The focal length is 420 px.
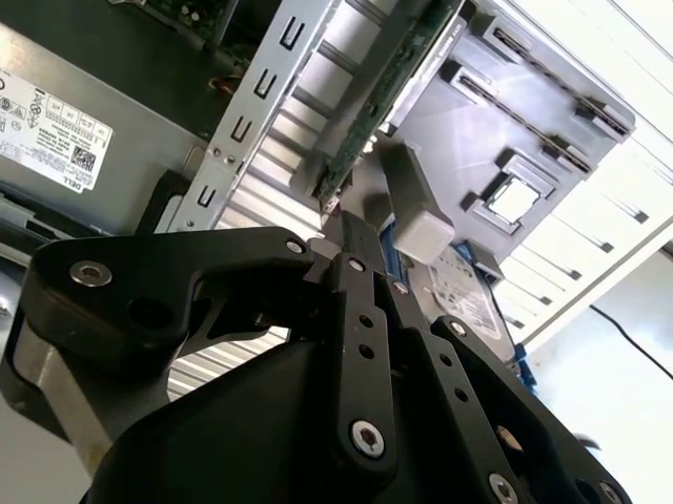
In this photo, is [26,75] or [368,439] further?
[26,75]

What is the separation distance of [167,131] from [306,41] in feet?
0.26

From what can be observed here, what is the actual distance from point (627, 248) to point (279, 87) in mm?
394

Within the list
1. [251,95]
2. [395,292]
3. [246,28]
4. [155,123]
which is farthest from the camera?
[246,28]

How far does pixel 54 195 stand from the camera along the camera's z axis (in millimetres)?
213

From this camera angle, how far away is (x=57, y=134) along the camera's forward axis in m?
0.20

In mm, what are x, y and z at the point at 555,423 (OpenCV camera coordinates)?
(48, 38, 90)

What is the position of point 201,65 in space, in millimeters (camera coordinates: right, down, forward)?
(-91, -126, 281)

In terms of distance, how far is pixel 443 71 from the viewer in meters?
0.32

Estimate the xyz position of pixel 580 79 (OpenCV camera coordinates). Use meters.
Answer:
(0.189, -0.132, 0.316)

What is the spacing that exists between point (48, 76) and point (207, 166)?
0.262 feet

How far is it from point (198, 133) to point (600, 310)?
0.53m

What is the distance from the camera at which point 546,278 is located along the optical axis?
426 millimetres

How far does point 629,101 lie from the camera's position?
33.2cm

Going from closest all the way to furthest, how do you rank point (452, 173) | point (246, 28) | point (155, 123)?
point (155, 123) → point (246, 28) → point (452, 173)

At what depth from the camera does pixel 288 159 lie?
0.36m

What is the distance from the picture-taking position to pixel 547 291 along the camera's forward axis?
434 mm

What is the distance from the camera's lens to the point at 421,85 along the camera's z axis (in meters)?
0.26

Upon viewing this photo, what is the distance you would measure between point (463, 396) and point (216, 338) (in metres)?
0.06

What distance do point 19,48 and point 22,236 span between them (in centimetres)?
9.1

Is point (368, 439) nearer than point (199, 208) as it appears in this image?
Yes

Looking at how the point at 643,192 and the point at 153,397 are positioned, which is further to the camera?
the point at 643,192

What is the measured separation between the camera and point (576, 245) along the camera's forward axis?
403mm
